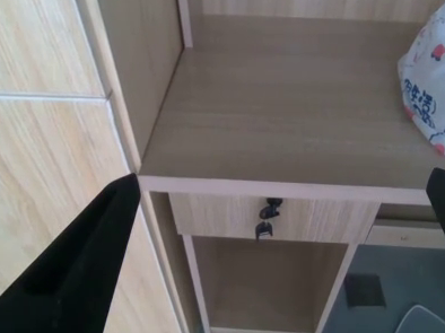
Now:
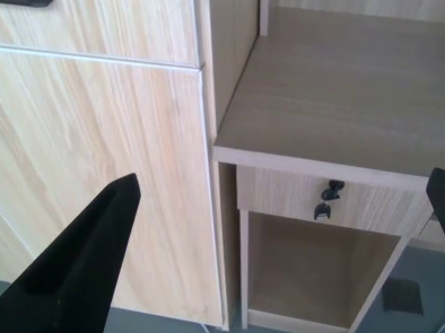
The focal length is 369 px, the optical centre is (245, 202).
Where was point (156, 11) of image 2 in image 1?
[43, 41]
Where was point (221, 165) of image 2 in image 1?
[153, 194]
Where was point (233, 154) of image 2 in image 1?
[161, 182]
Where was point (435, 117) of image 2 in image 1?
[367, 121]
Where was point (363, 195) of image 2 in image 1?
[303, 210]
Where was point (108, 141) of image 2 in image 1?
[23, 181]
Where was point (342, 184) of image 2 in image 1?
[280, 201]
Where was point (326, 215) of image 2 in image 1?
[269, 232]
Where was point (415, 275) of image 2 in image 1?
[374, 270]
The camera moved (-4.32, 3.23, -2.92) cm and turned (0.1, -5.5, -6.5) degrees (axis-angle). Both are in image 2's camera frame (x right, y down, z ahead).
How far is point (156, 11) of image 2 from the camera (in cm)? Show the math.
In image 1: (43, 41)
Lens distortion: small
With the camera's turn undone = (43, 41) rotated by (-0.1, 5.5, 6.5) degrees = (105, 30)
Parallax in x = 105 − 156 = -51 px
Pixels from centre = 105 − 245 = -140 px
Depth = (focal length × move right − pixels from centre × move ahead) / parallax = (369 × (-4.32) − (-140) × (-2.92)) / (-51) = (-1594.08 − 408.8) / (-51) = -2002.88 / (-51) = 39.3 cm
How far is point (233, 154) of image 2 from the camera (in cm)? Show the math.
In image 1: (161, 182)
Lens distortion: small
With the camera's turn undone = (161, 182) rotated by (-0.1, 5.5, 6.5) degrees = (200, 176)
Parallax in x = 200 − 233 = -33 px
Pixels from centre = 200 − 245 = -45 px
Depth = (focal length × move right − pixels from centre × move ahead) / parallax = (369 × (-4.32) − (-45) × (-2.92)) / (-33) = (-1594.08 − 131.4) / (-33) = -1725.48 / (-33) = 52.3 cm
